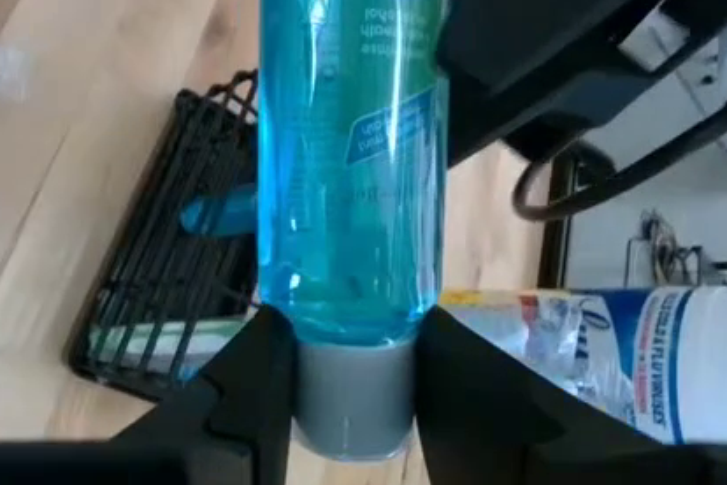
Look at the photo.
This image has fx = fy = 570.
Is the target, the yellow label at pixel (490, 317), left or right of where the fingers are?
right

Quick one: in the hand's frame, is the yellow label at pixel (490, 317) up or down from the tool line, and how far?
down by 121mm

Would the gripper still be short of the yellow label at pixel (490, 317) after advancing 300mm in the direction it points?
no

